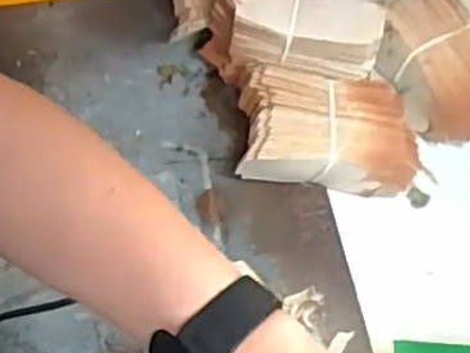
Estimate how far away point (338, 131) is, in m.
0.494
